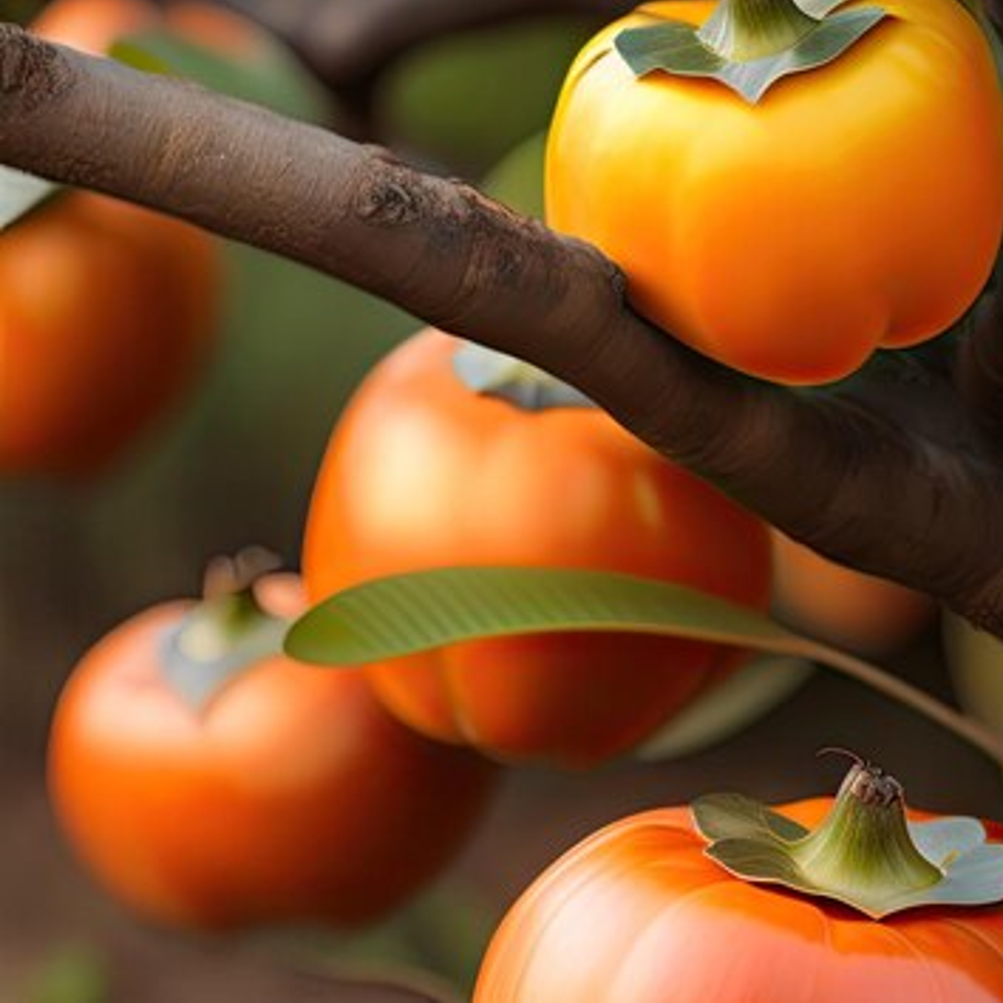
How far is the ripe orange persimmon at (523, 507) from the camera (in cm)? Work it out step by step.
Edge pixels: (328, 439), (729, 672)
Real size ~ 6.5 cm
Size in pixels = sqrt((729 - 328)**2 + (672 - 439)**2) = 464 px
Focal length ~ 8150 px
Distance = focal length * real size / size in pixels = 8150 * 6.5 / 464 = 114.2 cm
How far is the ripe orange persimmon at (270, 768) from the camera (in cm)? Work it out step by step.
Edge pixels: (101, 639), (385, 915)
Real size ~ 5.9 cm
Size in pixels = sqrt((385 - 101)**2 + (915 - 639)**2) = 396 px
Distance = focal length * real size / size in pixels = 8150 * 5.9 / 396 = 121.4 cm
